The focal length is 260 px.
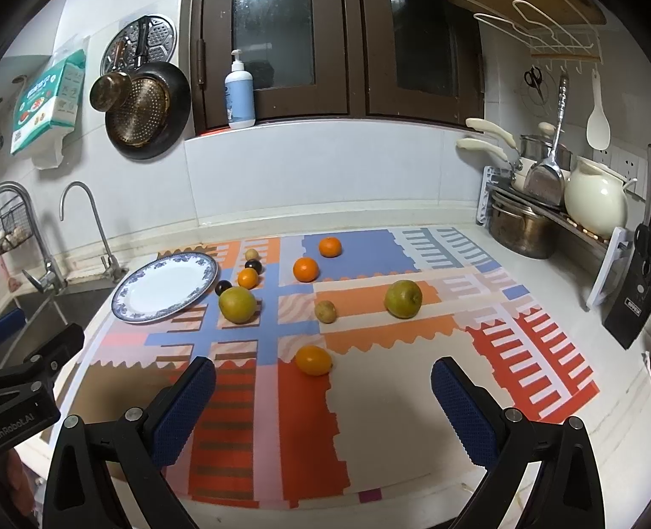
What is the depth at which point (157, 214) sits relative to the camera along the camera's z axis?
20.83 inches

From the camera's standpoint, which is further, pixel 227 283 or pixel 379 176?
pixel 379 176

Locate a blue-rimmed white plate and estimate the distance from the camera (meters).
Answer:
(126,304), 0.362 meters

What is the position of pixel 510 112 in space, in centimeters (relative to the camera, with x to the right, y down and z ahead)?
(50.1, -42.4, 49.0)

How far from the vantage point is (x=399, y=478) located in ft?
0.510

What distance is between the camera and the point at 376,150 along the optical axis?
21.06 inches

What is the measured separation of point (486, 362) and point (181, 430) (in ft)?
1.017

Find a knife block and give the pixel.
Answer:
(632,302)

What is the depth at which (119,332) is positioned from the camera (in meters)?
0.309

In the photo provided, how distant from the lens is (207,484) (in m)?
0.147

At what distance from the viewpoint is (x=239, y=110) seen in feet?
1.503

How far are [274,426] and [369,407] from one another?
0.092 meters

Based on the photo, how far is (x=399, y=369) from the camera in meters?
0.260

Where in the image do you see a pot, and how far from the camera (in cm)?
(520,230), 46.9 cm

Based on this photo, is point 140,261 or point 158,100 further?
point 140,261

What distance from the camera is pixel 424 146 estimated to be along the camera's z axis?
21.20 inches

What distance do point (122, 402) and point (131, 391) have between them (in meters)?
0.021

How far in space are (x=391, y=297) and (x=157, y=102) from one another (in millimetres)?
557

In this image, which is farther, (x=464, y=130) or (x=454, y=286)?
(x=464, y=130)

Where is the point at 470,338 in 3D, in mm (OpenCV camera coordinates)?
(187, 92, 289)
